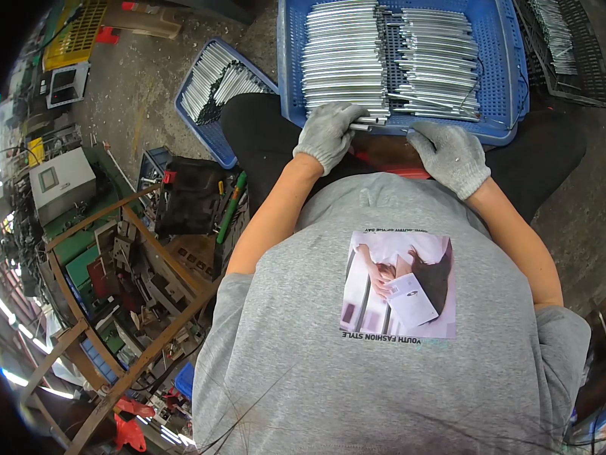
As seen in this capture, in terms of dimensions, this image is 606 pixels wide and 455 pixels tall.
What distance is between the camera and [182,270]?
0.71 meters

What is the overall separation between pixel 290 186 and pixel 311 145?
0.07m

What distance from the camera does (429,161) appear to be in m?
0.25

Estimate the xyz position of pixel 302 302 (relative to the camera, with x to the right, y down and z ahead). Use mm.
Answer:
(-2, 63, 191)

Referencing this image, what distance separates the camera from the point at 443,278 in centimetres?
16.2

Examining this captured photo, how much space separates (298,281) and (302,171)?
0.18m

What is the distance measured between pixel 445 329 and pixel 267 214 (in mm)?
262

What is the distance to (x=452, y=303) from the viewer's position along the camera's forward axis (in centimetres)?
15.0

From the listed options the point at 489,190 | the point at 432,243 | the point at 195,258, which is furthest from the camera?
the point at 195,258

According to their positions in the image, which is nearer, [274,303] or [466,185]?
[274,303]

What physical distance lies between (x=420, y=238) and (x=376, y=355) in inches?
4.33

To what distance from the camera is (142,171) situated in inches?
40.95

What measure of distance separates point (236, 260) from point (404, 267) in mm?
236

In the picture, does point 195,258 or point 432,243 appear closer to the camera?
point 432,243

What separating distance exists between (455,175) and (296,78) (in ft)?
1.12

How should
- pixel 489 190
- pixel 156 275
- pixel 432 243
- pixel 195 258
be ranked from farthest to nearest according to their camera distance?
pixel 195 258 → pixel 156 275 → pixel 489 190 → pixel 432 243

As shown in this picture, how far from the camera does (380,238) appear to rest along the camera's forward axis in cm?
20.5

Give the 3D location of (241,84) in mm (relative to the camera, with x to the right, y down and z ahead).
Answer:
(-226, -483, 672)

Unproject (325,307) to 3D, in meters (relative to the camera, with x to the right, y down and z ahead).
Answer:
(0.018, 0.066, 0.183)

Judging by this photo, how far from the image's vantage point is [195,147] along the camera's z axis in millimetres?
990

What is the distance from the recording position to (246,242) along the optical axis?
0.33 m

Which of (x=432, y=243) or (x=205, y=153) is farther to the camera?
(x=205, y=153)

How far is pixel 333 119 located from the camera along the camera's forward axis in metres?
0.31
